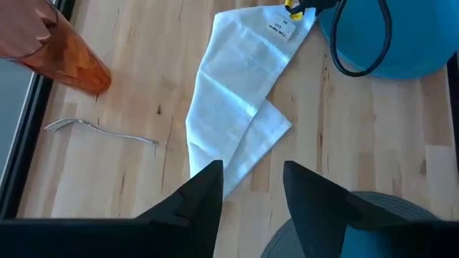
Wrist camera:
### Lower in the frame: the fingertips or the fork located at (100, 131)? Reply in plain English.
In the frame, the fingertips appear lower than the fork located at (100, 131).

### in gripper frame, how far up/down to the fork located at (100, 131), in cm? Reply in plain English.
It's 8.4 cm down.

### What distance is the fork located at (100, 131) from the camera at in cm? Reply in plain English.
40.7 cm, roughly.

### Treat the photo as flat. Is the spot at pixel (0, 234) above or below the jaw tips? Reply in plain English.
The spot at pixel (0, 234) appears below the jaw tips in the photo.

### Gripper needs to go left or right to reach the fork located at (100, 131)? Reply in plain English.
I'd say left.

